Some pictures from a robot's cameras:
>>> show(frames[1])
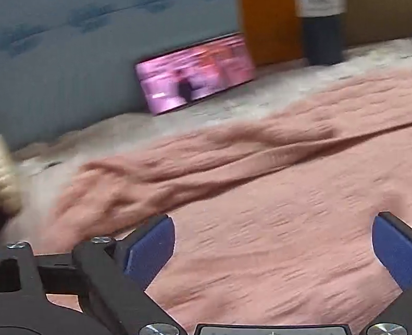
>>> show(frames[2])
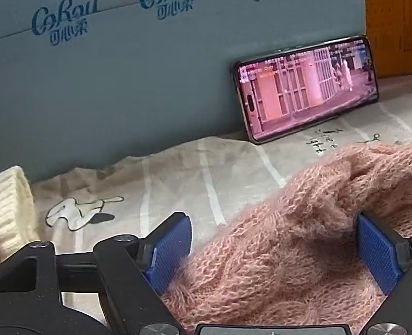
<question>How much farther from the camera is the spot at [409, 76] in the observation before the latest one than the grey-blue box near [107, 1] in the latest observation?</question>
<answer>115 millimetres</answer>
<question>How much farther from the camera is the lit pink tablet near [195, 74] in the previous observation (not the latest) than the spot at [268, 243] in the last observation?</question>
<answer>359 millimetres</answer>
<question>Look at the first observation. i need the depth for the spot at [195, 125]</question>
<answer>~409 millimetres</answer>
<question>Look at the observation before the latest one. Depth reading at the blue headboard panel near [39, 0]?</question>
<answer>~374 millimetres</answer>
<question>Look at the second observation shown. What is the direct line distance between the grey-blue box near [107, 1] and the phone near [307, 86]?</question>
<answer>~195 millimetres</answer>
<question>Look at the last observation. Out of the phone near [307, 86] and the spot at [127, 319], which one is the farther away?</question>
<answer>the phone near [307, 86]</answer>
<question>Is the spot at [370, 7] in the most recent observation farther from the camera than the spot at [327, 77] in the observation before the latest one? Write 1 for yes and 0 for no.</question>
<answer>0</answer>
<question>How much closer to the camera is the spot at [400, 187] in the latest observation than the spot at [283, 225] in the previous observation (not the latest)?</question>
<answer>92 millimetres</answer>
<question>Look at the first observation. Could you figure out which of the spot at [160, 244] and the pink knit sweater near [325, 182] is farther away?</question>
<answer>the pink knit sweater near [325, 182]</answer>
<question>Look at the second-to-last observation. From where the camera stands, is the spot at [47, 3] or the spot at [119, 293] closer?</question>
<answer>the spot at [119, 293]</answer>
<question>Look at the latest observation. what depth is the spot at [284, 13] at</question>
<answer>~327 millimetres</answer>
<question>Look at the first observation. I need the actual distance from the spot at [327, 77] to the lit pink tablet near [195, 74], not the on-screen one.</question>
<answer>~174 millimetres</answer>
